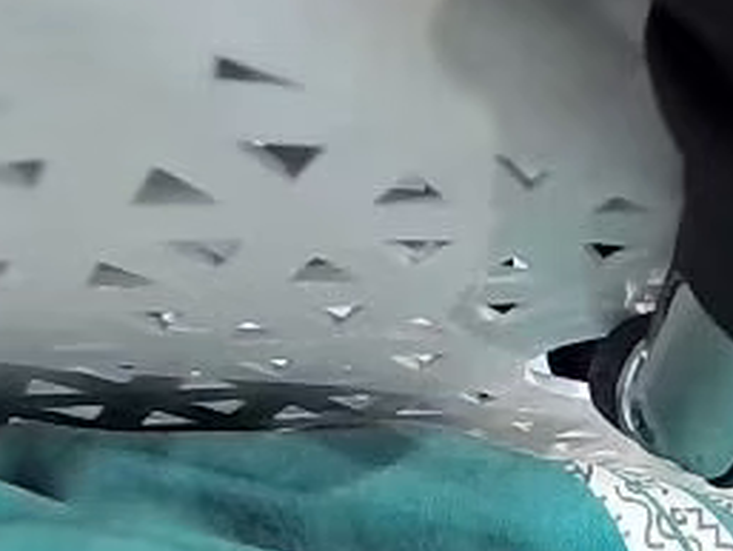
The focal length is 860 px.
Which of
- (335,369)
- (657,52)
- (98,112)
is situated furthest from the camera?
(335,369)

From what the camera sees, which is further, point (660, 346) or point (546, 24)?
point (660, 346)

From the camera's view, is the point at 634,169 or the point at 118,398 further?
the point at 118,398

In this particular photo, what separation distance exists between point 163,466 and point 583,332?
0.236 ft

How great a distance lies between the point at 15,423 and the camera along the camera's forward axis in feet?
0.513

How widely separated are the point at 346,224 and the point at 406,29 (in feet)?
0.107

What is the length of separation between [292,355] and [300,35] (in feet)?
0.218

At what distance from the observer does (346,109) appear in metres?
0.092

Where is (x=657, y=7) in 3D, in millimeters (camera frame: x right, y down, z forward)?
(24, -22, 69)

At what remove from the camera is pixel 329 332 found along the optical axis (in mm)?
134

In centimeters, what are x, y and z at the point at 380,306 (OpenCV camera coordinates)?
(0.2, 0.5, 12.6)

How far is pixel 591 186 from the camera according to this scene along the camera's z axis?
9.8cm

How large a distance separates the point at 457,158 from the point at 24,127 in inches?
1.77

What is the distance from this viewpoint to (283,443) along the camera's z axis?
6.07 inches

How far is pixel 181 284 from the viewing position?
5.00 inches

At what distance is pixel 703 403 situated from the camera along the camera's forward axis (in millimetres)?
105

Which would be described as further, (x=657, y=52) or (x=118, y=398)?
(x=118, y=398)

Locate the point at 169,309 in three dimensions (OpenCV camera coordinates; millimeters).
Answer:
(-28, 5, 133)

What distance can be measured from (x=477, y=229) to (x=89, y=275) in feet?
0.176

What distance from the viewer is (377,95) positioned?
90mm

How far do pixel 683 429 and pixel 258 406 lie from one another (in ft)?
0.248

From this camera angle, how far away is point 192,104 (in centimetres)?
9.4

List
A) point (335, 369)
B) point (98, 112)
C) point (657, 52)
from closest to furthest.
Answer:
point (657, 52), point (98, 112), point (335, 369)
